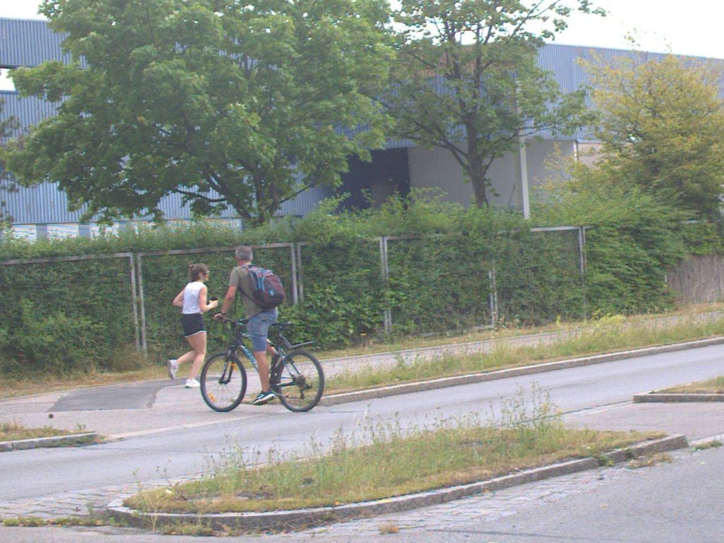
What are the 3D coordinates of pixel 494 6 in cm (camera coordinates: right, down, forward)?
(227, -452, 3506)

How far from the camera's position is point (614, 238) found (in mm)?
38129

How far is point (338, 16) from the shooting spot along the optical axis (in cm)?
3326

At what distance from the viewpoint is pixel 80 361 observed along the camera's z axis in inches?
1162

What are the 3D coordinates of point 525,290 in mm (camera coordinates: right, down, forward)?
(2888, 324, 36055)

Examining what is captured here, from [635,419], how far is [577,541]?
7319 mm

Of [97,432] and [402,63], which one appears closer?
[97,432]

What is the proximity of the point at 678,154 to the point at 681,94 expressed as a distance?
164 centimetres

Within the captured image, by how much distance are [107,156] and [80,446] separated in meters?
14.1

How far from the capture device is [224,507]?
13.4 m

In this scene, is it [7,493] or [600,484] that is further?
[7,493]

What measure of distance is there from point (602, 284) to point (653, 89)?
19.0 ft

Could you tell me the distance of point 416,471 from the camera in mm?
14247

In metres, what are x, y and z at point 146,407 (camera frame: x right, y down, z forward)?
(-2.45, 1.53, 23.39)

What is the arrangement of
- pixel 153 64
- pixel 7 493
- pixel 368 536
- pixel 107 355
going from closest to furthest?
pixel 368 536 → pixel 7 493 → pixel 107 355 → pixel 153 64

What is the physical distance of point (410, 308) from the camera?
33.4m

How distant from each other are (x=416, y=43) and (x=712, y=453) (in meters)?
18.7

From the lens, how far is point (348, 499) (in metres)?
13.5

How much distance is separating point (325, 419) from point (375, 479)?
6.76 meters

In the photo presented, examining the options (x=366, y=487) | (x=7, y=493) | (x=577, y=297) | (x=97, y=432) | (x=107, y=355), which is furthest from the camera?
(x=577, y=297)

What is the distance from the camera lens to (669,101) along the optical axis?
1695 inches

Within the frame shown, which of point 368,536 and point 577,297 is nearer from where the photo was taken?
point 368,536

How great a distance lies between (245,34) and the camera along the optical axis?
107 feet
